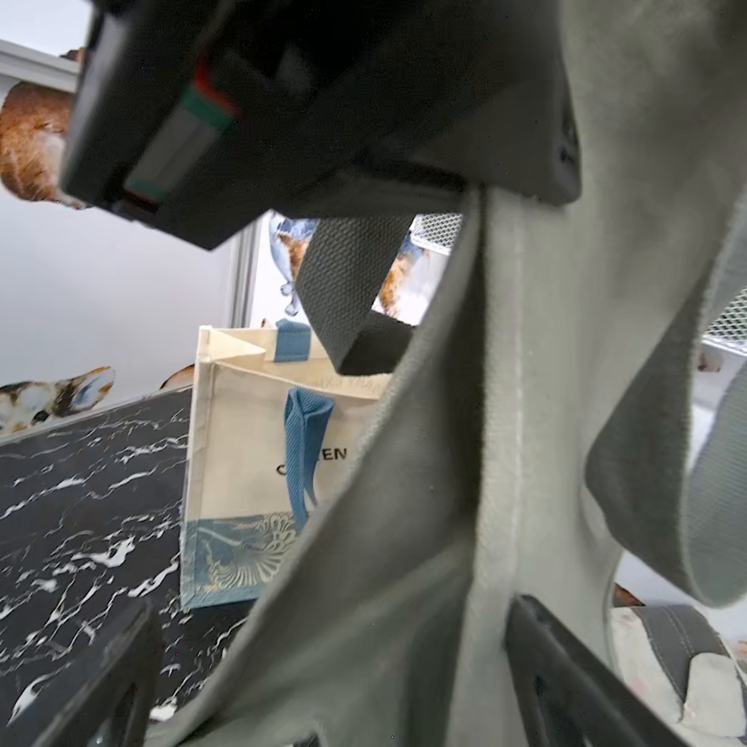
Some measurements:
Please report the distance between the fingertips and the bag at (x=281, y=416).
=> My estimate: 26.4 cm.
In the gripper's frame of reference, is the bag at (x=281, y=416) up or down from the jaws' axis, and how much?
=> Move the gripper 9.6 cm down.
